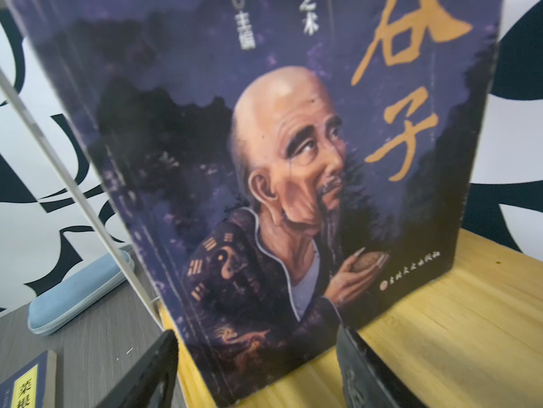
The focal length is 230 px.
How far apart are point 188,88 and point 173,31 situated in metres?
0.013

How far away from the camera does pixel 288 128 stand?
0.257 feet

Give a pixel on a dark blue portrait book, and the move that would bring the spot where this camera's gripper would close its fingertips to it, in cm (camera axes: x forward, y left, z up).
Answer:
(300, 177), offset (-1.0, -1.6, 6.0)

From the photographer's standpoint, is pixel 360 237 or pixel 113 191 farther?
pixel 360 237

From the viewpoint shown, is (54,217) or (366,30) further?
(54,217)

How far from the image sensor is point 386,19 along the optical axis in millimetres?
82

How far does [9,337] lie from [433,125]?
65.4cm

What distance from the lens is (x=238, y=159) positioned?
0.246ft

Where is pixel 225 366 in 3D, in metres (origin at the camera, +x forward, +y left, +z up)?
(0.094, 0.019, -0.063)

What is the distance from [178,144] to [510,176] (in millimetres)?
312

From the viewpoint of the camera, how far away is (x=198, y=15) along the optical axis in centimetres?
6.2

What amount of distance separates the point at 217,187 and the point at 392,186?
76 millimetres

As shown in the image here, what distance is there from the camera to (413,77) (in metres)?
0.091

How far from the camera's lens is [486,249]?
0.152 m

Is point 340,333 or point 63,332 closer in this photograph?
point 340,333

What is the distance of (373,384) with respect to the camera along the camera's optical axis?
64 mm

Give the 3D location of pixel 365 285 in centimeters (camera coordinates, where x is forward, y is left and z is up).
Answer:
(11.2, -4.5, -3.7)

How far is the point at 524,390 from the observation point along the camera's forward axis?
0.097 m
